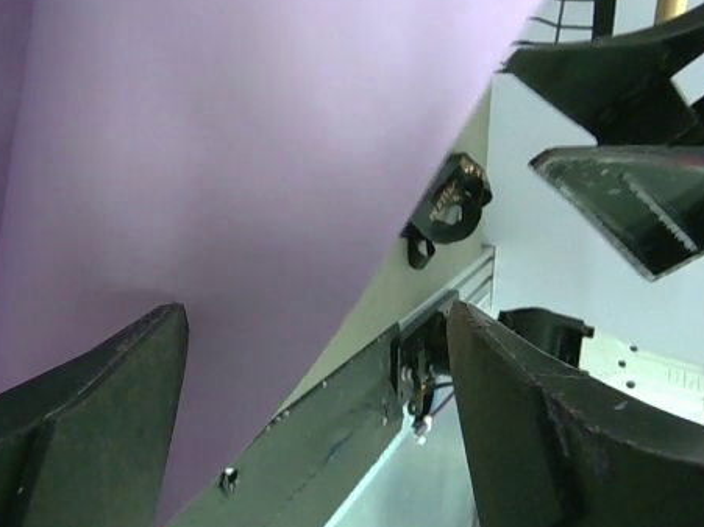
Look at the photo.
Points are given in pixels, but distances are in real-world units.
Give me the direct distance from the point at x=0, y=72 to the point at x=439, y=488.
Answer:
28.7 inches
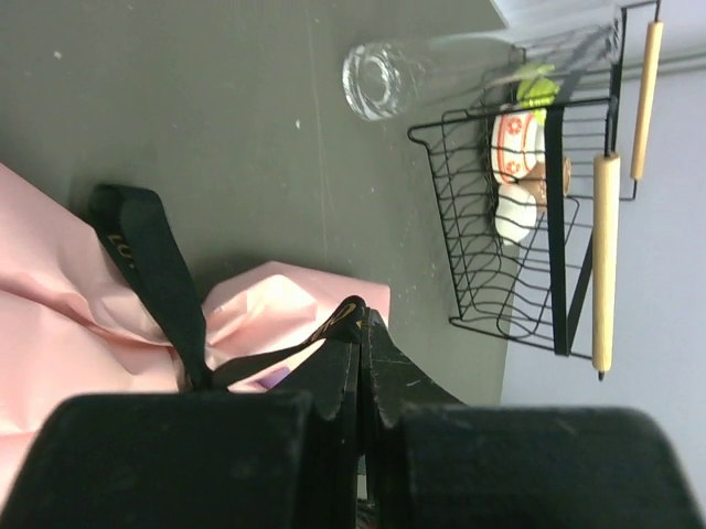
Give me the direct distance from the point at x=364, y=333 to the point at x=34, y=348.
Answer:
5.5 inches
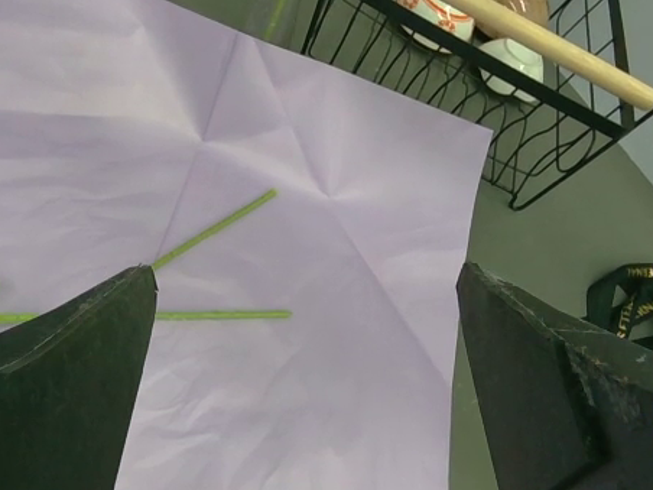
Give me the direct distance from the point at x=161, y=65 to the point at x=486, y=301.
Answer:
17.5 inches
